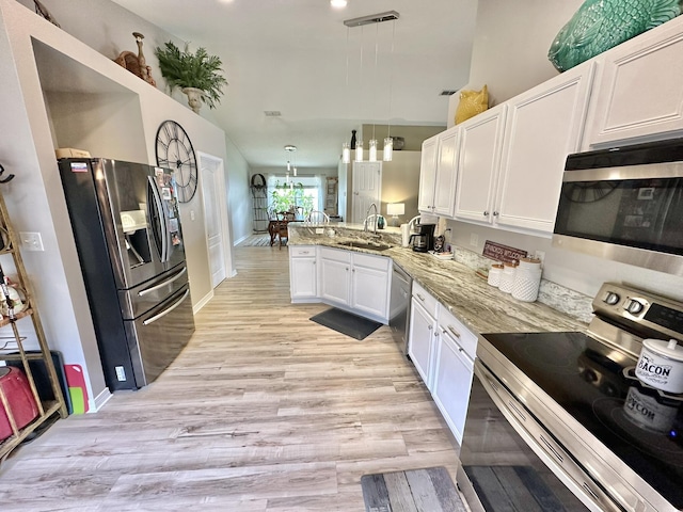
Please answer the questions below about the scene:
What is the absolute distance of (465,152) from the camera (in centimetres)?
205

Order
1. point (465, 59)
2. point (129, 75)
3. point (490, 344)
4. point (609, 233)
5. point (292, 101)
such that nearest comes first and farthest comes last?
1. point (609, 233)
2. point (490, 344)
3. point (129, 75)
4. point (465, 59)
5. point (292, 101)

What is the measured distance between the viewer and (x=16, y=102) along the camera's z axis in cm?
150

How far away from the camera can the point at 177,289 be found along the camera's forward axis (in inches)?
101

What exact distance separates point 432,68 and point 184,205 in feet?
13.7

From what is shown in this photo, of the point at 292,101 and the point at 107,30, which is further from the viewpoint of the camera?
the point at 292,101

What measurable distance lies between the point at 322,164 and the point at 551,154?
9821mm

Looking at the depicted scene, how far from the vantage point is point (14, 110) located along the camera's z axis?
150 centimetres

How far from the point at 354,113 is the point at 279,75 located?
1905mm

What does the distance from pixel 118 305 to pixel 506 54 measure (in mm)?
3356

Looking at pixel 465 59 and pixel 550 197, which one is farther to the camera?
pixel 465 59

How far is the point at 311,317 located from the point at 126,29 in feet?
11.7

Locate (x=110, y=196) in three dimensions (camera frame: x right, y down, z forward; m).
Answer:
(-1.54, -0.39, 1.83)

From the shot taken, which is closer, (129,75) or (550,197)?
(550,197)

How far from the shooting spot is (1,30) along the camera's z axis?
1422 millimetres

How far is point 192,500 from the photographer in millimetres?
1399

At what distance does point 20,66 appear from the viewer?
1.49 meters

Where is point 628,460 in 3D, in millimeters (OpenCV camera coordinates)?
(688, 491, 660)

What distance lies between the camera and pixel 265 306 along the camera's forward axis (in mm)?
3771

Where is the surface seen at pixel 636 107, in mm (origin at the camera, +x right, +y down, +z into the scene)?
(1055, -532, 983)

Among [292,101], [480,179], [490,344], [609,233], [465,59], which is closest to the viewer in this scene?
[609,233]

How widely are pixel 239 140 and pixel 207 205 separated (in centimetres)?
452

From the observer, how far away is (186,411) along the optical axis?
6.42 ft
